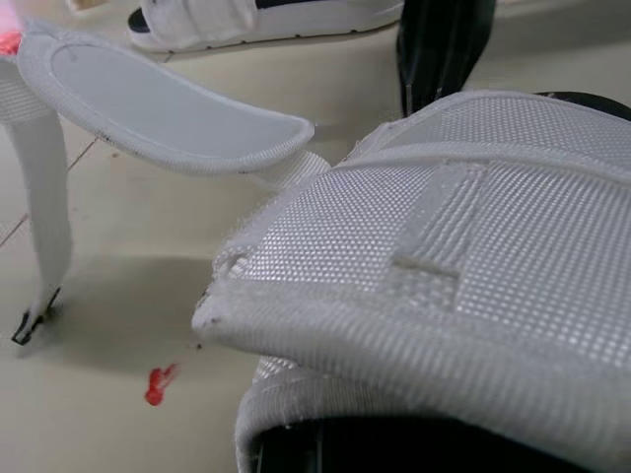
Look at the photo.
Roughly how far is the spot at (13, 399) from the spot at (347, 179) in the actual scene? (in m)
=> Around 0.165 m, point to point.
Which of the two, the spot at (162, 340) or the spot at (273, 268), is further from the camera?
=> Farther: the spot at (162, 340)
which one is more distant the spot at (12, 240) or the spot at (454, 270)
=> The spot at (12, 240) is deeper.
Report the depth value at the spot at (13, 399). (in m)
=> About 0.151 m.
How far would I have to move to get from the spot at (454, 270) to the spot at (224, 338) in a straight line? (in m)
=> Around 0.037 m.
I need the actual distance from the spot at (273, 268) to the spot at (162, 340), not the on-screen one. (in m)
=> That's roughly 0.110 m.
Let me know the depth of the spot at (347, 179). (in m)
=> Close to 0.072 m.
